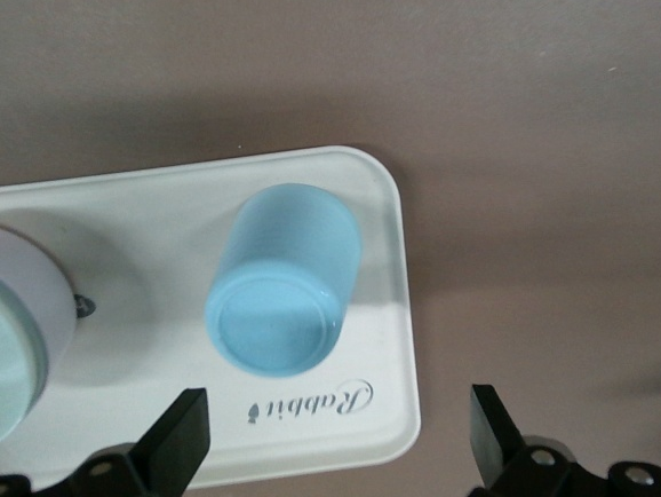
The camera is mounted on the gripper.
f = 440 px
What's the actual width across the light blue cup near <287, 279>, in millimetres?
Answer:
approx. 60 millimetres
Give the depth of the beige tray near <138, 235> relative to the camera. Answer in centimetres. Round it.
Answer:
approx. 25 centimetres
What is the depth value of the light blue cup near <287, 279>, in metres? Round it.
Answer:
approx. 0.18 metres
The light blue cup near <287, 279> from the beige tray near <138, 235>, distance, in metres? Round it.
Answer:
approx. 0.12 metres
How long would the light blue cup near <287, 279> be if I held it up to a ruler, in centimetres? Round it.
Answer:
approx. 10 centimetres
